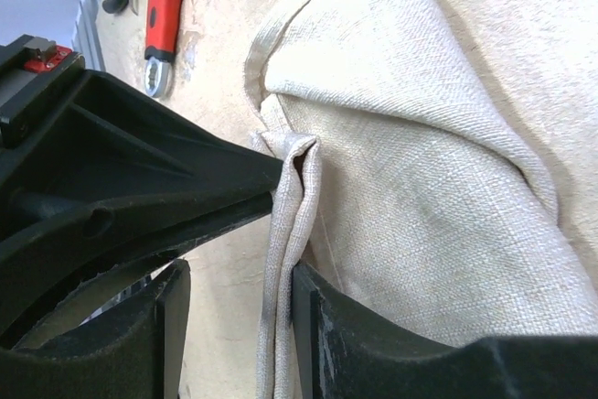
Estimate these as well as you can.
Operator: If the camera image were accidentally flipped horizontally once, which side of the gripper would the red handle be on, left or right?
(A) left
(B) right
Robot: B
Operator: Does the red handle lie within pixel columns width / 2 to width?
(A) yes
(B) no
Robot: B
